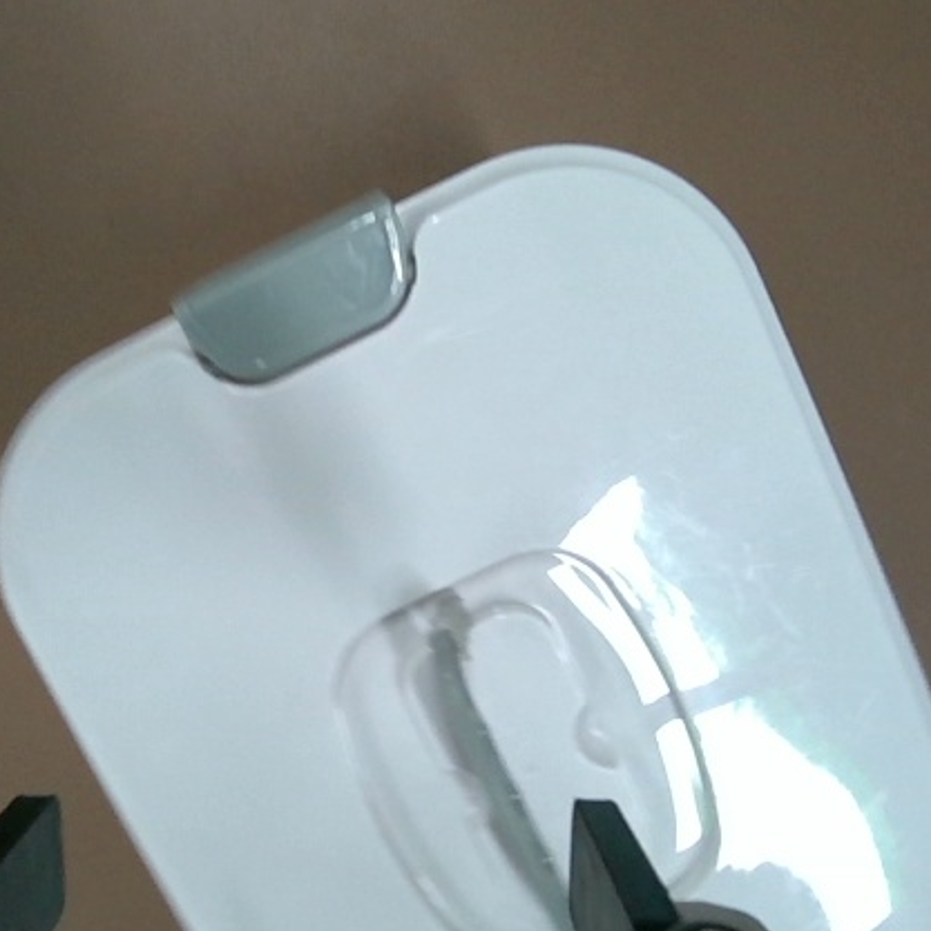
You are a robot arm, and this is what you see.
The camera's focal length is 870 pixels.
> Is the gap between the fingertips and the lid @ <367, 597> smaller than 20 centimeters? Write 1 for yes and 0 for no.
1
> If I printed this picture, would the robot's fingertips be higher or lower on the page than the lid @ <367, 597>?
lower
